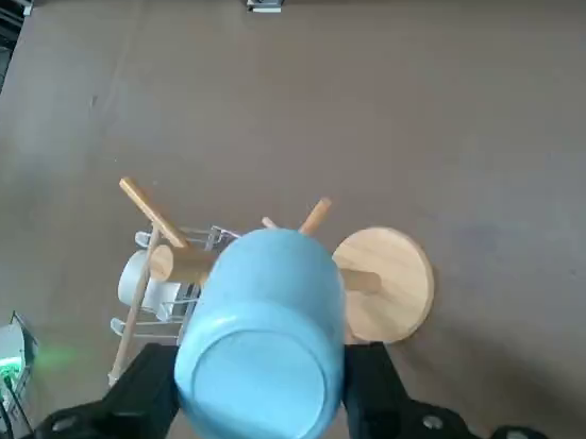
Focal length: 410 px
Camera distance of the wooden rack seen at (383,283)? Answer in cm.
52.5
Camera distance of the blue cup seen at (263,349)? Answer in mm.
114
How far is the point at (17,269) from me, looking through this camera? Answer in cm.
120.9
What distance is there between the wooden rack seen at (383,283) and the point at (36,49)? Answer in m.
1.426
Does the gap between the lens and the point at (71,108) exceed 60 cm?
yep
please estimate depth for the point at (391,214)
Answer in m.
0.546
